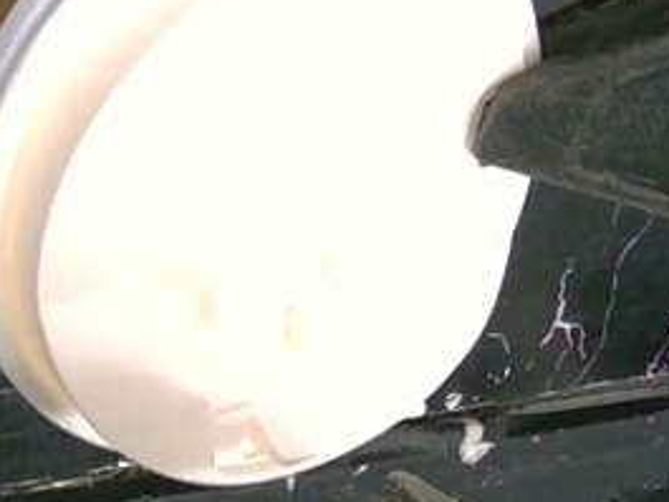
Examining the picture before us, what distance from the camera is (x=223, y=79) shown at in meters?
0.133

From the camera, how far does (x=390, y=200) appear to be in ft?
0.515

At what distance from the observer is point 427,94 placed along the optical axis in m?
0.154

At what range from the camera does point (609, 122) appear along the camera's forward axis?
15.9 centimetres

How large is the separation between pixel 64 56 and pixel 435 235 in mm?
63

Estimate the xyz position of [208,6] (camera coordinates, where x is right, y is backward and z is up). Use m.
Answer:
(-0.015, -0.128, 0.028)

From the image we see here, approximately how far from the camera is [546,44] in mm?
163

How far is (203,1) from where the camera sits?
0.128 meters

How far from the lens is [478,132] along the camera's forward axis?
6.35 inches

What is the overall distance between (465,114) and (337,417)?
4.7cm

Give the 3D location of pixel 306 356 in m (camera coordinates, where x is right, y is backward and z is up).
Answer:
(-0.004, -0.159, -0.015)

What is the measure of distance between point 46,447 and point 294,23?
0.574ft

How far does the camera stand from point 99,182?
0.128 meters

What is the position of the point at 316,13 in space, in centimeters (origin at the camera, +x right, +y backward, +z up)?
(-0.3, -13.8, 2.9)

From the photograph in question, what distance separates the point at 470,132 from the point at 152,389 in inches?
2.25

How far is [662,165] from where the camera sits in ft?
0.532
